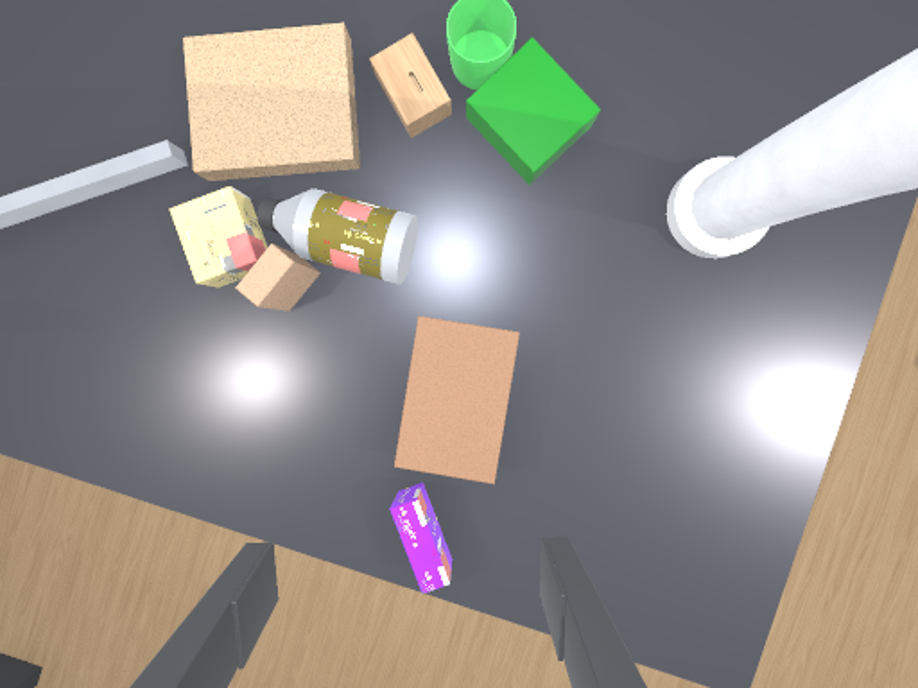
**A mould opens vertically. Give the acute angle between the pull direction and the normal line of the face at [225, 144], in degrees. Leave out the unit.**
0

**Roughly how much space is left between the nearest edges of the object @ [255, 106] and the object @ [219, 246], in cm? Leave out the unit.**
2.0

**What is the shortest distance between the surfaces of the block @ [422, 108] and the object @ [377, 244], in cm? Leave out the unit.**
7.9

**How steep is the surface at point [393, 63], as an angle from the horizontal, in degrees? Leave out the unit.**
0

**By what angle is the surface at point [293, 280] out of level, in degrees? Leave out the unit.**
90

